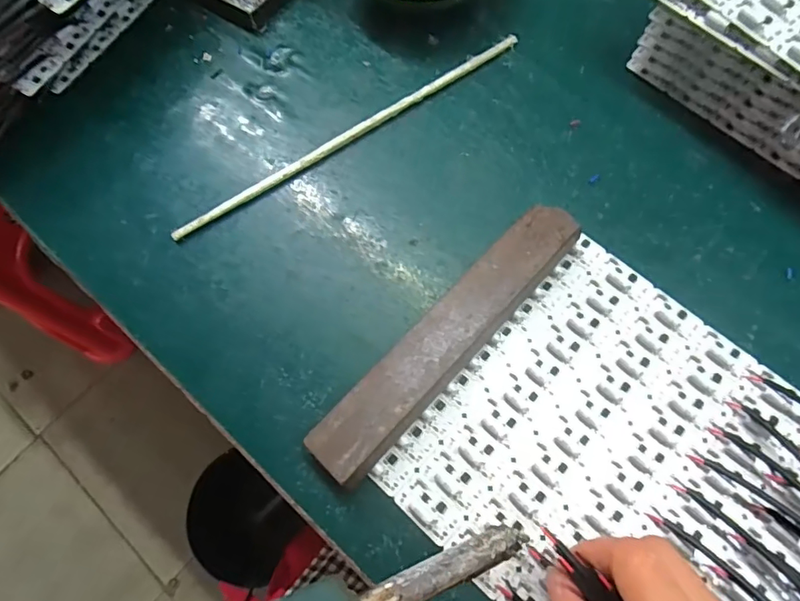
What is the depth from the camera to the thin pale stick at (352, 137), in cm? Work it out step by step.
Edge pixels: (173, 240), (518, 37)
Physical span parallel to the image plane ≈ 27.7 cm
Span in the image = √((518 - 173)² + (240 - 37)²) = 400 px
Focal length ≈ 500 px
Distance = focal length × physical span / span in the image = 500 × 27.7 / 400 = 34.6 cm
